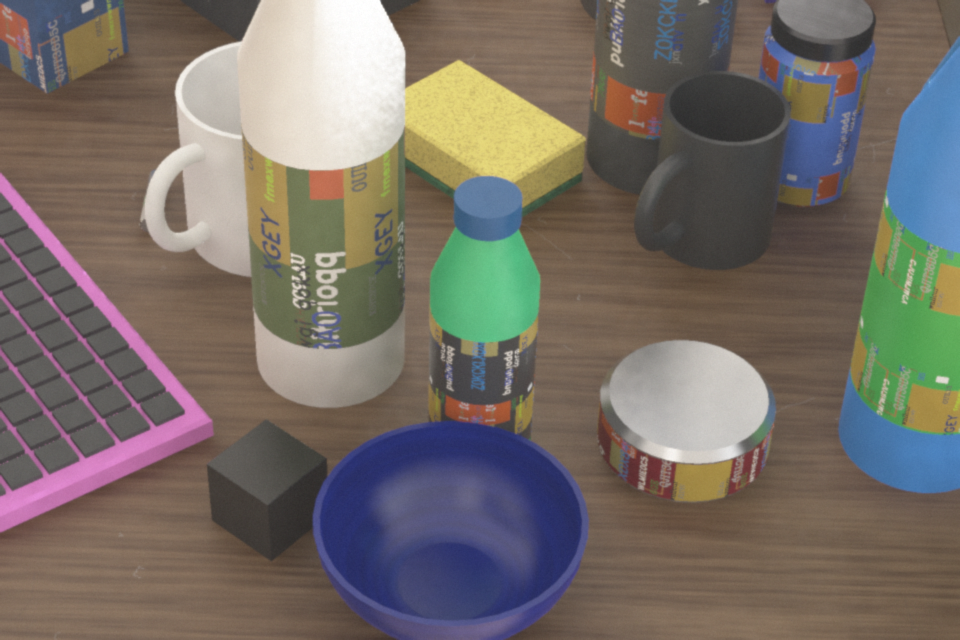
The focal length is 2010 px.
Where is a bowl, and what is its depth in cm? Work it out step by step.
Pixel: (450, 531)
Edge pixels: (313, 530), (587, 530)
Span in pixels = 587 - 313 = 274 px
Physical span ≈ 12.1 cm
Depth = focal length * physical span / span in pixels = 2010 * 12.1 / 274 = 88.8 cm
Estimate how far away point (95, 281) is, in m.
1.07
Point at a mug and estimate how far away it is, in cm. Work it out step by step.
Pixel: (715, 177)
Edge pixels: (696, 267), (727, 71)
Span in pixels = sqrt((727 - 696)^2 + (267 - 71)^2) = 198 px
Physical span ≈ 10.7 cm
Depth = focal length * physical span / span in pixels = 2010 * 10.7 / 198 = 108.6 cm
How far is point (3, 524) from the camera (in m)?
0.94
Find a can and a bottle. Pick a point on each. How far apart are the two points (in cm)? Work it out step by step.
Can: at (685, 421), depth ≈ 95.6 cm
Bottle: at (484, 313), depth ≈ 89.6 cm
Difference in the image plane ≈ 10.9 cm
Depth difference = 95.6 - 89.6 = 6.0 cm
Total distance = sqrt(difference in the image plane^2 + depth difference^2) = sqrt(10.9^2 + 6.0^2) = 12.4 cm
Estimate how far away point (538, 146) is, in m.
1.12
